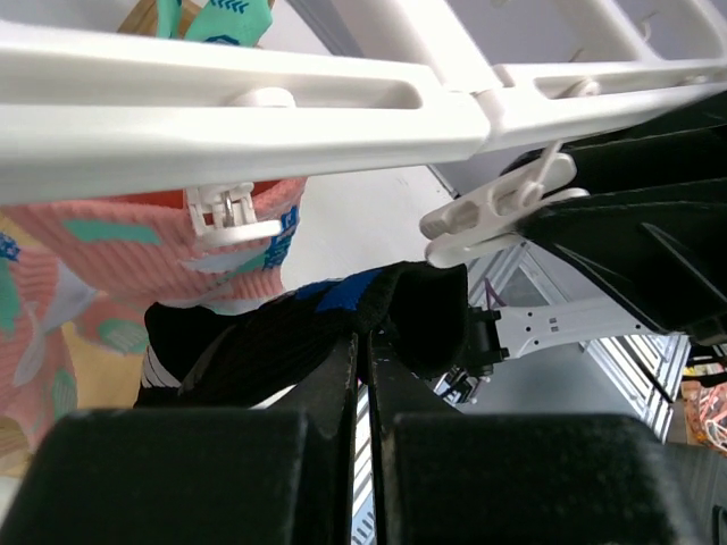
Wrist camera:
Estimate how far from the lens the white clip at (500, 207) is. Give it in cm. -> 15.0 centimeters
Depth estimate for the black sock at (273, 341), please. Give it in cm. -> 17.0 centimeters
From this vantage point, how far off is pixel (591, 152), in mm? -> 153 millimeters
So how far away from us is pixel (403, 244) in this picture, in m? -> 0.720 meters
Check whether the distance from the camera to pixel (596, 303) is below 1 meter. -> yes
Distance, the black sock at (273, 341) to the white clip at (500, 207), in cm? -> 9.6 centimeters
